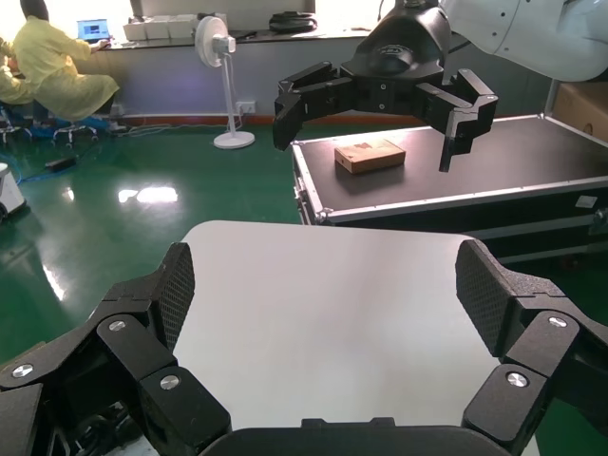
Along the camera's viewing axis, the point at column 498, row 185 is 1.5 metres out.
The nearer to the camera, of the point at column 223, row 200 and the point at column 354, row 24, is the point at column 223, row 200.
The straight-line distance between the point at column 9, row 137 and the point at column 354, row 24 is 3.2 metres.
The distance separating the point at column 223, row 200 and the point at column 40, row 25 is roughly 2.2 metres.
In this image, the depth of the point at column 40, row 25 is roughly 3.2 metres.
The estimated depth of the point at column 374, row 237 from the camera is 0.8 metres.
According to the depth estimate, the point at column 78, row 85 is 3.4 metres from the camera.
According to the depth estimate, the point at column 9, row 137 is 3.6 metres from the camera.
